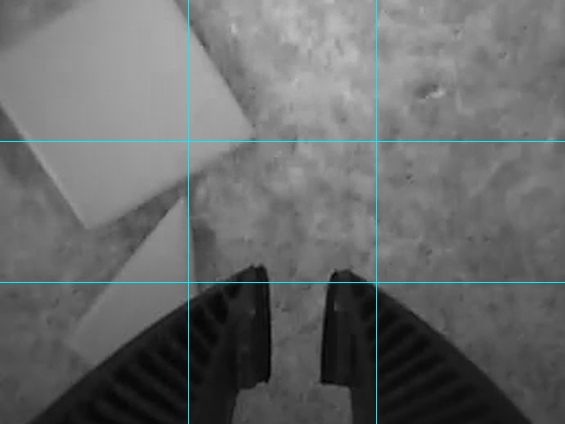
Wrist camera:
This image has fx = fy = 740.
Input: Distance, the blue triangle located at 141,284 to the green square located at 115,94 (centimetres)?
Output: 3.4 cm.
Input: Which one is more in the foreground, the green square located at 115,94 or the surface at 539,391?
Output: The green square located at 115,94.
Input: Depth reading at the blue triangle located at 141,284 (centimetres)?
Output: 13.6 cm.
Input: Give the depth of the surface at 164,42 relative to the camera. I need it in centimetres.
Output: 13.1 cm.
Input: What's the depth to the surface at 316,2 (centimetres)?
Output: 14.1 cm.
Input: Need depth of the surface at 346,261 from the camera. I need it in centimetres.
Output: 14.7 cm.
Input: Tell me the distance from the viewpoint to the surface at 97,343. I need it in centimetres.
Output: 13.7 cm.
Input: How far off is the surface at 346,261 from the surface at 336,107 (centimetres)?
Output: 3.1 cm.
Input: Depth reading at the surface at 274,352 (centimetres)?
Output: 14.8 cm.
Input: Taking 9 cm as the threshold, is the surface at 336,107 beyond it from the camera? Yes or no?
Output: Yes.
